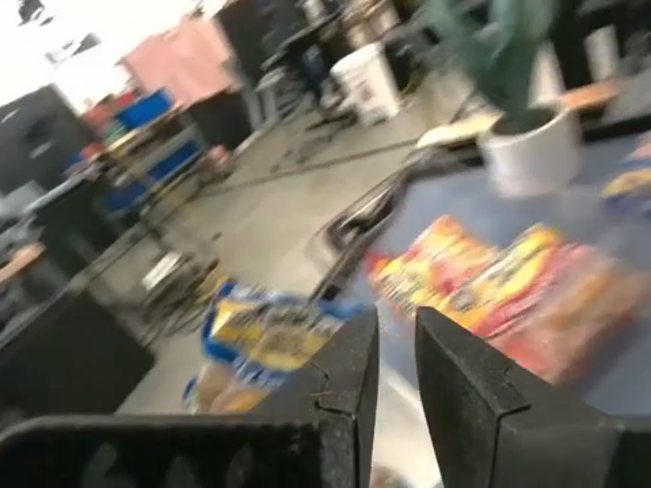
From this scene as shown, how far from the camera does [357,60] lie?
145.01 inches

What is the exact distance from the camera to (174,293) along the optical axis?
3.210 m

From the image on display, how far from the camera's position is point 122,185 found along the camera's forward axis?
123.94 inches

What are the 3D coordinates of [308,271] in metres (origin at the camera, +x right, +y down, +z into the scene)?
(-0.091, 0.157, 2.498)

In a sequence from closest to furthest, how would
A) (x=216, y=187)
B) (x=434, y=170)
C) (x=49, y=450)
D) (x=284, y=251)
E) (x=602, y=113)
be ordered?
(x=49, y=450)
(x=602, y=113)
(x=434, y=170)
(x=284, y=251)
(x=216, y=187)

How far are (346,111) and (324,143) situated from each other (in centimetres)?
38.4

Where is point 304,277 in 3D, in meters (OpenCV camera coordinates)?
(-0.112, 0.185, 2.457)

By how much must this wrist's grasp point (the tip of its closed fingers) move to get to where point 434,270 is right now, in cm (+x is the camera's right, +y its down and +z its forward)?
(8.0, 0.4, 27.8)

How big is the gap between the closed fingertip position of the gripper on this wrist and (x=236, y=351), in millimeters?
222

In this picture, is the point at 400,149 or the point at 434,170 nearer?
the point at 434,170

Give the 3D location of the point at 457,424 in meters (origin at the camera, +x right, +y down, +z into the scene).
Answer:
(0.022, 0.031, 0.072)

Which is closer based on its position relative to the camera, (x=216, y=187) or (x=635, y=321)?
(x=635, y=321)

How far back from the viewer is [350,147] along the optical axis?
3.929 m

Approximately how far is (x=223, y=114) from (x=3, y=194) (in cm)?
307.0

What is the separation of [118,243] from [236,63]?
76.51 inches

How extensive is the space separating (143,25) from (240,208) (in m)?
2.787

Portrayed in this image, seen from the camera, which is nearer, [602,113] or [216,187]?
[602,113]

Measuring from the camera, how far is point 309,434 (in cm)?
3.5

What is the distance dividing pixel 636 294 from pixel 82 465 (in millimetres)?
332

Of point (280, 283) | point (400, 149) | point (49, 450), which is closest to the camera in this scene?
point (49, 450)

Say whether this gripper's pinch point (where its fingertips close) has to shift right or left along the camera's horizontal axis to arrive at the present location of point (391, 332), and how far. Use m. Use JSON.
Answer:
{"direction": "right", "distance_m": 0.046}

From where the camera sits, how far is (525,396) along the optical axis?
61 mm

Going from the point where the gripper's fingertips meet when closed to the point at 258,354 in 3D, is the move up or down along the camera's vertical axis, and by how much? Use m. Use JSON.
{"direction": "down", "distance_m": 0.057}

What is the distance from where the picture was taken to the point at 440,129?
0.756 meters

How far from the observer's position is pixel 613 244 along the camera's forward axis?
0.363 metres

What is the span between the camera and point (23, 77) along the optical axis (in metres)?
4.587

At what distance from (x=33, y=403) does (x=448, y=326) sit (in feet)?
8.186
